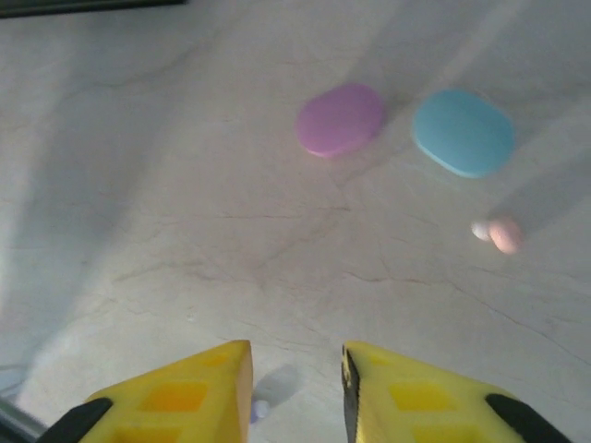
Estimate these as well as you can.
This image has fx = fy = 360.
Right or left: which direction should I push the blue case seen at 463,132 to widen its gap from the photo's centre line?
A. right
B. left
A.
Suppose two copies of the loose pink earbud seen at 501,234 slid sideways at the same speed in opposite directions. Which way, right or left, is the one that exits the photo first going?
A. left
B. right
B.
